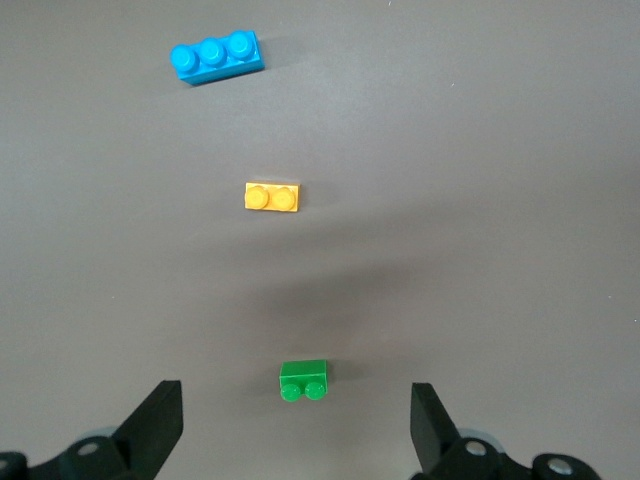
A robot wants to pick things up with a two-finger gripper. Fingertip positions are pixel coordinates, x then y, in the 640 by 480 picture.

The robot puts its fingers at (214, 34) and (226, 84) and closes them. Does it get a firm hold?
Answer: Yes

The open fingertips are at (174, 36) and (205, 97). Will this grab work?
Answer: Yes

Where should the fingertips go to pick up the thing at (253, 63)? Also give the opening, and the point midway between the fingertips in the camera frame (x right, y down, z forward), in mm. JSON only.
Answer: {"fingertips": [[213, 34], [226, 83]], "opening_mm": 53, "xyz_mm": [-117, -210, 437]}

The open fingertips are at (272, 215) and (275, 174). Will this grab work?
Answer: Yes

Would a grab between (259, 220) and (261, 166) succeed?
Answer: Yes

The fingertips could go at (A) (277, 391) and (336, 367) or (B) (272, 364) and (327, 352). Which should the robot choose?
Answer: A

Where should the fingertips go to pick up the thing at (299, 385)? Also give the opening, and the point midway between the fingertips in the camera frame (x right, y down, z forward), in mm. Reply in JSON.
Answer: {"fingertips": [[271, 378], [336, 378]], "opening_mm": 90, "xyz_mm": [-27, 185, 533]}

